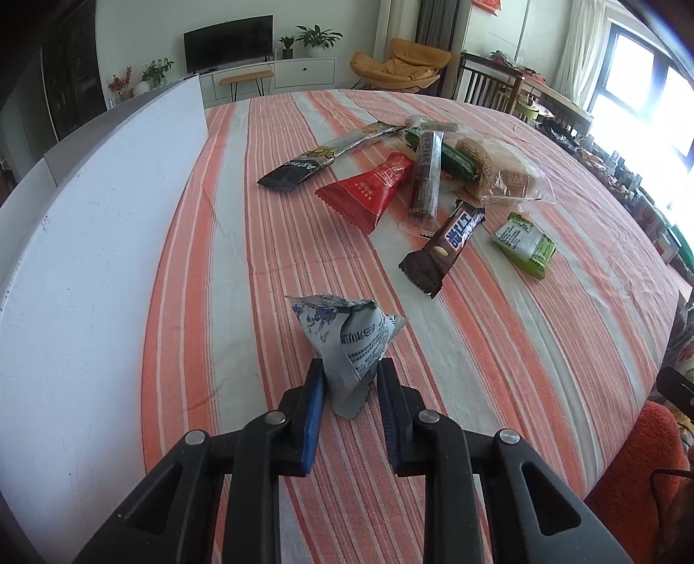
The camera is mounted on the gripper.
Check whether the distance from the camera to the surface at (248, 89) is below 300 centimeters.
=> Yes.
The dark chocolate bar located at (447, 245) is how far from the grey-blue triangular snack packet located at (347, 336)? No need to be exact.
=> ~10 centimeters.
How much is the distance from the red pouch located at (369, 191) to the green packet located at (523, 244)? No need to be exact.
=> ~13 centimeters.
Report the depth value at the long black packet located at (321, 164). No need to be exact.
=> ~22 centimeters.
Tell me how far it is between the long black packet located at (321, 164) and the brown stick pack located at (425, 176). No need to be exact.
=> ~9 centimeters.
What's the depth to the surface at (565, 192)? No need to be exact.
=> ~30 centimeters.
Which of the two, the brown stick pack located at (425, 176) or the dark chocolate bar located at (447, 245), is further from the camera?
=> The brown stick pack.
